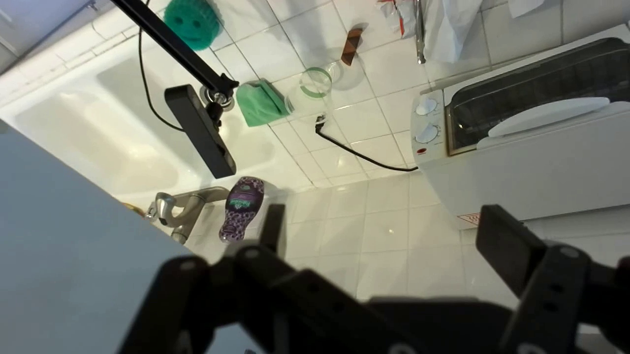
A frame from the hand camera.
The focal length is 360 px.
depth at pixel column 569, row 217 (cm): 67.7
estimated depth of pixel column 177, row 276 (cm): 10.2
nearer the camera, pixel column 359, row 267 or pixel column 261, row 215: pixel column 359, row 267
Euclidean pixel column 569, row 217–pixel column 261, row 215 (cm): 77.3
